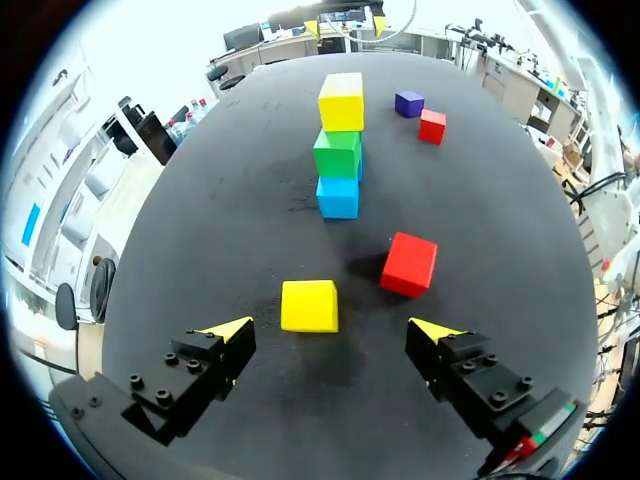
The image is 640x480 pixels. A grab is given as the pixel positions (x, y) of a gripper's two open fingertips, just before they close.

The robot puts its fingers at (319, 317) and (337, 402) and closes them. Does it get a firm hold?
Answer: No

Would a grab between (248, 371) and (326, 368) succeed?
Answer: No

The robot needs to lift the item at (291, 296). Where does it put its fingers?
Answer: [[278, 310], [353, 310]]

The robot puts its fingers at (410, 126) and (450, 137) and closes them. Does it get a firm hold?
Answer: Yes

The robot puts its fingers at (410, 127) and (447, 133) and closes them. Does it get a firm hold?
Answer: Yes

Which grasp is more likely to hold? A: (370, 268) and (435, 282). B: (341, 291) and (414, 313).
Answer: A

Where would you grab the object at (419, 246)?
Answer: [[370, 259], [438, 281]]

